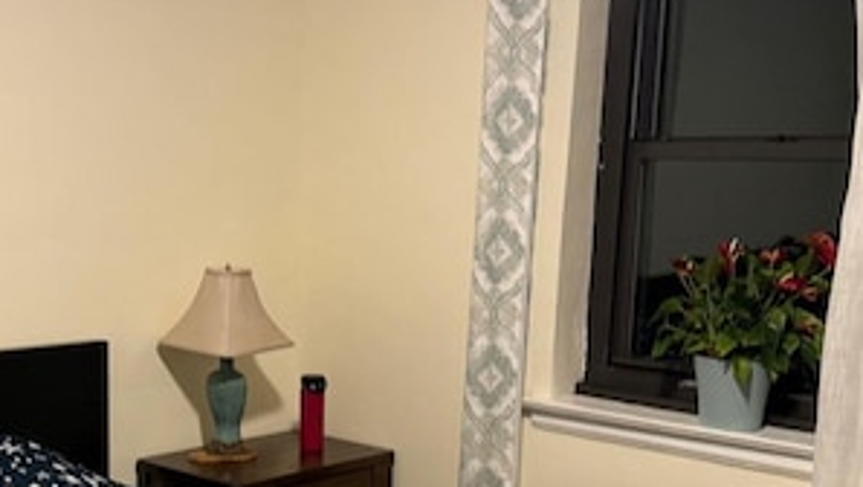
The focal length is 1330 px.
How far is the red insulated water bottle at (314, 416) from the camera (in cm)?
354.1
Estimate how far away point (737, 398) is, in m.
2.99
